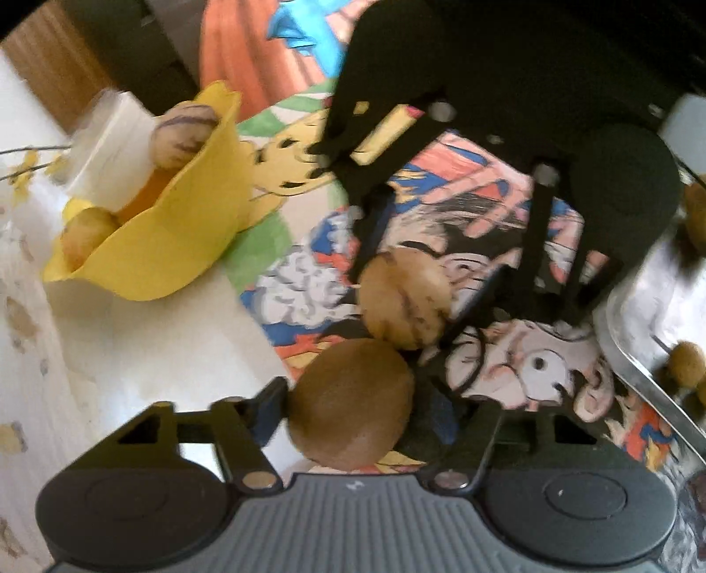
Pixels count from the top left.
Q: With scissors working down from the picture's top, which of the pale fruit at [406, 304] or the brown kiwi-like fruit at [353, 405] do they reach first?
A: the pale fruit
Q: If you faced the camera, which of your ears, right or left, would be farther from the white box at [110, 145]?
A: left
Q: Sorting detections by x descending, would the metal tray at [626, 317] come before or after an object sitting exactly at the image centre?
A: before
